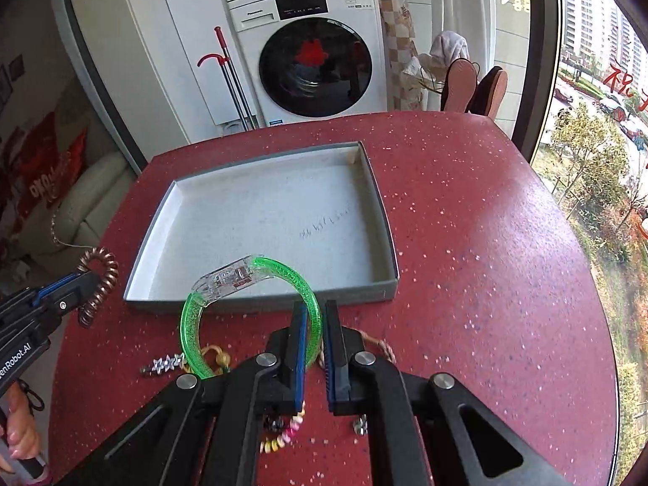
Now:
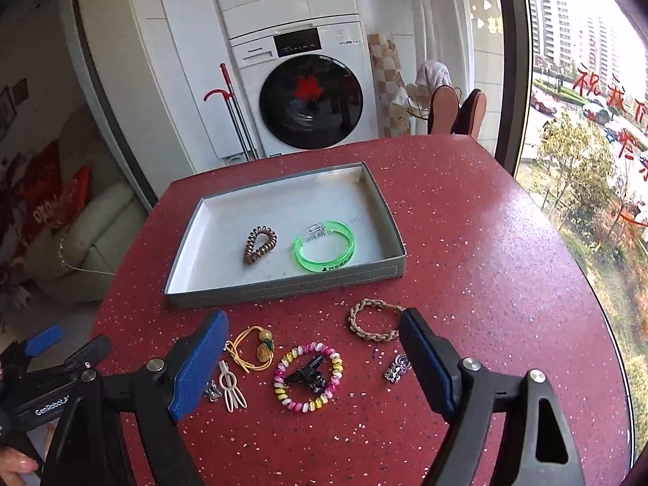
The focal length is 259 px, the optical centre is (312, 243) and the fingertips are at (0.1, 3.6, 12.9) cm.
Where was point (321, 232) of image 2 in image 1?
[301, 229]
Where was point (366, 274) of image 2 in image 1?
[346, 296]
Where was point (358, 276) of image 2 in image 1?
[337, 298]
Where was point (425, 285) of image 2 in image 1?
[419, 312]
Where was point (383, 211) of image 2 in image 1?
[377, 208]
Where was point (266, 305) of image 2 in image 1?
[227, 319]
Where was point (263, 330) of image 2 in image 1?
[221, 352]
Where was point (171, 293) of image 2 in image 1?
[129, 301]
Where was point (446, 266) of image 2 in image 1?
[449, 289]
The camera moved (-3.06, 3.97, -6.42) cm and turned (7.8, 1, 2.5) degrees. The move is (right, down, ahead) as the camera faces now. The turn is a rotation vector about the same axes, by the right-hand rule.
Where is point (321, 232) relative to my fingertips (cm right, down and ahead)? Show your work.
Same point in image 1: (301, 229)
Lens distortion: small
With the camera's turn undone = (301, 229) rotated by (-7.8, -1, -2.5) degrees = (297, 265)
Shift in y = 265 - 232 = 33 px
Pixels from centre = 265 - 243 = 22 px
Depth = (focal length * move down - pixels from centre * move ahead) / shift = (259 * 3.97 - 22 * (-6.42)) / 33 = (1028.23 - (-141.24)) / 33 = 1169.47 / 33 = 35.4 cm
Right of the camera = (x - centre x) * depth / focal length = (321 - 312) * 35.4 / 259 = 1.2 cm
Down from the camera = (y - centre y) * depth / focal length = (232 - 243) * 35.4 / 259 = -1.5 cm
From the fingertips = (right, down, depth) - fingertips = (1.2, -1.5, 35.4) - (0.1, 3.6, 12.9) = (1.1, -5.1, 22.5) cm
Between the fingers? no
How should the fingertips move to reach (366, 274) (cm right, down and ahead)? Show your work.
Same point in image 1: (346, 296)
Lens distortion: small
With the camera's turn undone = (346, 296) rotated by (-7.8, -1, -2.5) degrees = (346, 332)
Shift in y = 332 - 274 = 58 px
Pixels from centre = 332 - 243 = 89 px
Depth = (focal length * move down - pixels from centre * move ahead) / shift = (259 * 3.97 - 89 * (-6.42)) / 58 = (1028.23 - (-571.38)) / 58 = 1599.61 / 58 = 27.6 cm
Right of the camera: about 5.9 cm
Down from the camera: about 3.4 cm
From the fingertips = (right, down, depth) - fingertips = (5.9, 3.4, 27.6) - (0.1, 3.6, 12.9) = (5.8, -0.2, 14.7) cm
Between the fingers? no
